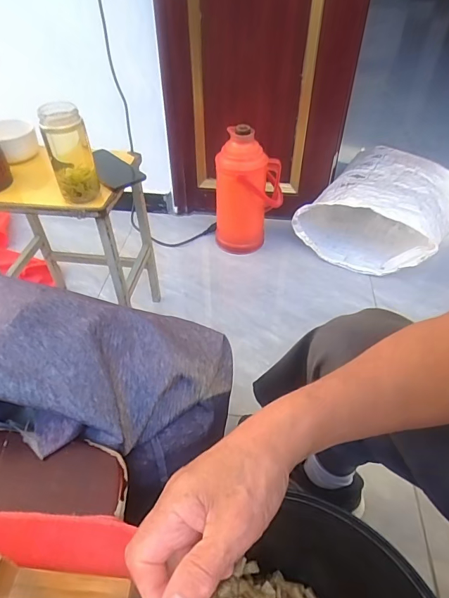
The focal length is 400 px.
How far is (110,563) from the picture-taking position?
32.3 centimetres

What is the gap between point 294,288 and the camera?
1.212 meters

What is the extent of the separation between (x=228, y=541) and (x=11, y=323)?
0.997ft

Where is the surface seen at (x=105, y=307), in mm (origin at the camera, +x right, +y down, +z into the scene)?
(-138, 9, 467)

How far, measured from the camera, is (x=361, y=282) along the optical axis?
3.988 feet

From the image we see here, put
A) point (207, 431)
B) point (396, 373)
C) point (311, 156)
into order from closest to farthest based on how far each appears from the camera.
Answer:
point (396, 373)
point (207, 431)
point (311, 156)

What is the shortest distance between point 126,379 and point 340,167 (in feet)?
5.299

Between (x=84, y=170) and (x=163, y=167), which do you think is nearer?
(x=84, y=170)

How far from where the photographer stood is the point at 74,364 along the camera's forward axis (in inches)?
15.77

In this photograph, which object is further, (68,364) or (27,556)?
(68,364)

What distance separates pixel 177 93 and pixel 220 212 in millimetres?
349

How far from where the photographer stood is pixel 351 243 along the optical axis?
1.388m

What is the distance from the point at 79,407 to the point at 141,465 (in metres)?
0.133

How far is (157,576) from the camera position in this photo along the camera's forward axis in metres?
0.239

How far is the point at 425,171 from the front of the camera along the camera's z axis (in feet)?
4.564

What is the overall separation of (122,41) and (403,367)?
1.069 metres

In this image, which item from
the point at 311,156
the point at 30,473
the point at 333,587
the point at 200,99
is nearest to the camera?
the point at 30,473

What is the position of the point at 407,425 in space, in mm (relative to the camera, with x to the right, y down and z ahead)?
(148, 103, 324)

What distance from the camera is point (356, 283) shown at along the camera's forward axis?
1218 millimetres

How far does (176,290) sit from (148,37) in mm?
662

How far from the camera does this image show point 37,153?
0.823 m

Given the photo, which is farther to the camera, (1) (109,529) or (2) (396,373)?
(1) (109,529)

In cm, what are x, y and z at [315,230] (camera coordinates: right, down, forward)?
(31.8, -24.0, 139.8)
